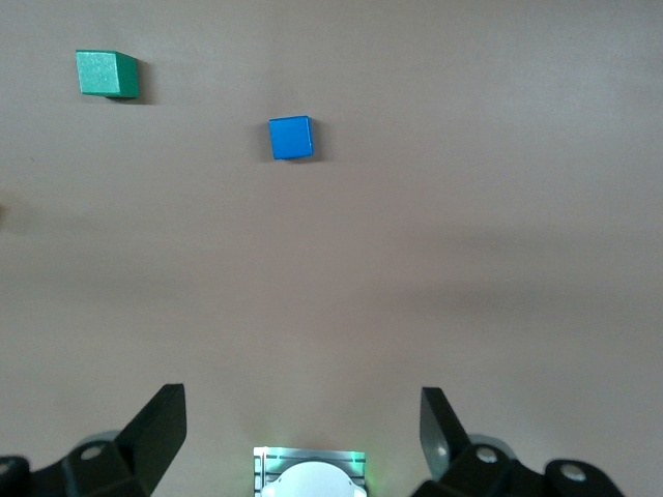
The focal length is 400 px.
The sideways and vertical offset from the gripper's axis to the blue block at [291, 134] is 4 cm left and 17 cm up.
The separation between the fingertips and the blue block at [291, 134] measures 40 cm.
